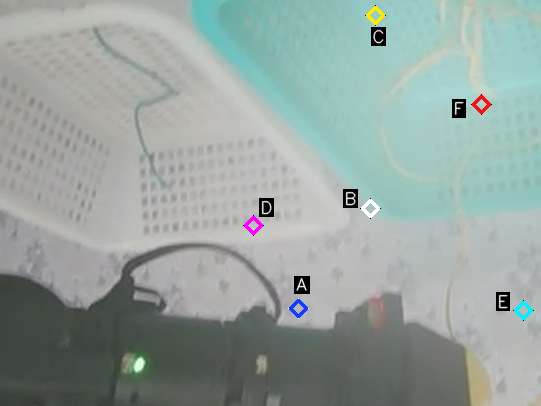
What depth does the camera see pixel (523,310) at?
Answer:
~588 mm
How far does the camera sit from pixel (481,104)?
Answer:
~626 mm
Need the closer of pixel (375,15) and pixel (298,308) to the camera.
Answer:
Pixel (375,15)
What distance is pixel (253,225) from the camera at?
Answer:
~698 mm
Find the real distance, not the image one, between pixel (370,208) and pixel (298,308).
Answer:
~113 mm
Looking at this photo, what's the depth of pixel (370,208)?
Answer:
~679 mm
